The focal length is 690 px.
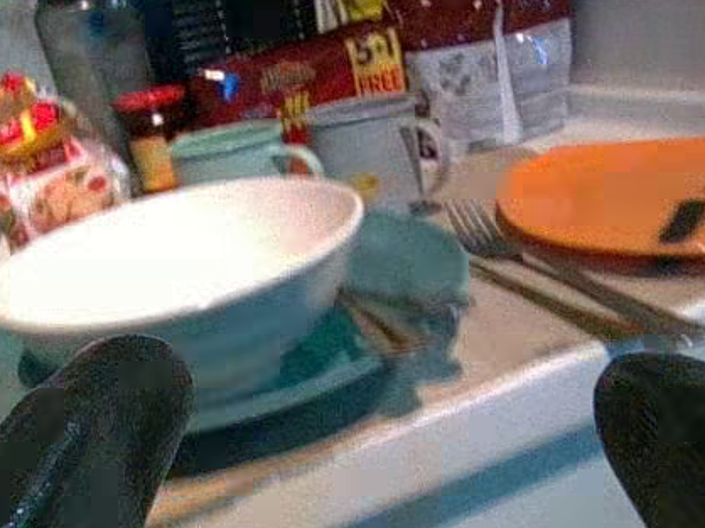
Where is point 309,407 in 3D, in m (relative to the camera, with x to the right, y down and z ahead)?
(-0.017, 0.057, 0.269)

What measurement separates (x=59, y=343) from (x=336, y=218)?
0.128m

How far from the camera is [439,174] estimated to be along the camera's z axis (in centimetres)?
48.1

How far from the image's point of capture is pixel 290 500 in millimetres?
239

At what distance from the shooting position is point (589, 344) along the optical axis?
0.942 ft

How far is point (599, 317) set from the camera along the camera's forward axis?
0.305 m

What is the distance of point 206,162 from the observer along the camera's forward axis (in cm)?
43.3

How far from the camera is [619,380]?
95 millimetres

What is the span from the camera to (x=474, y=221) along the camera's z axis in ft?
1.447

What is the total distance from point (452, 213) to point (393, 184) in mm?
45

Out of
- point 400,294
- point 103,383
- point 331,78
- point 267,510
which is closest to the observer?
point 103,383

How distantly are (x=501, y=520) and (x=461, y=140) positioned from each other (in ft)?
1.250

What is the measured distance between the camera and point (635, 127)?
59.2 centimetres

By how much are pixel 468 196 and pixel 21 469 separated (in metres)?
0.459

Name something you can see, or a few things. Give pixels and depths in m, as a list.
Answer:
- fork (552, 265): 0.360 m

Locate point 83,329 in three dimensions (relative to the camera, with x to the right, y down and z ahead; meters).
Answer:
(-0.080, 0.020, 0.202)

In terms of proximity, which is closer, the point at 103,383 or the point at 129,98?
the point at 103,383

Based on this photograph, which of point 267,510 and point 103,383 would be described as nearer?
point 103,383
